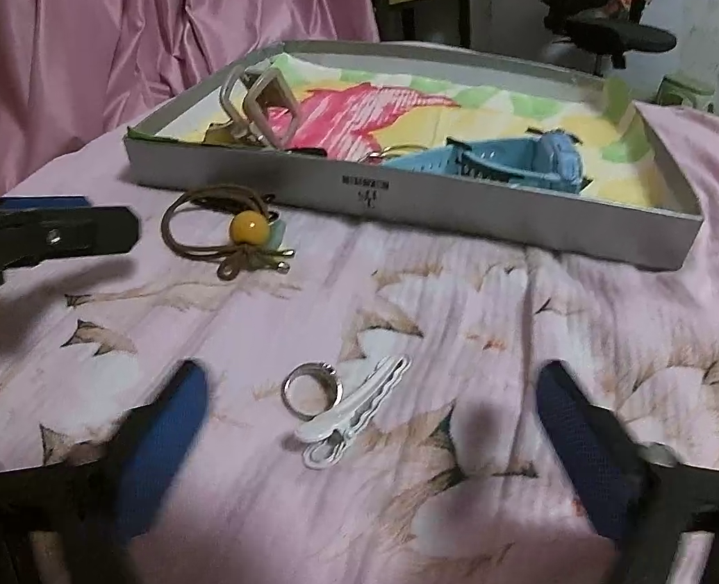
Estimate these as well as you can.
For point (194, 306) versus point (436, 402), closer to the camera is point (436, 402).
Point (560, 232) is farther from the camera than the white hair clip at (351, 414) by 2in.
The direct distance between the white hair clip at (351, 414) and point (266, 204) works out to 5in.
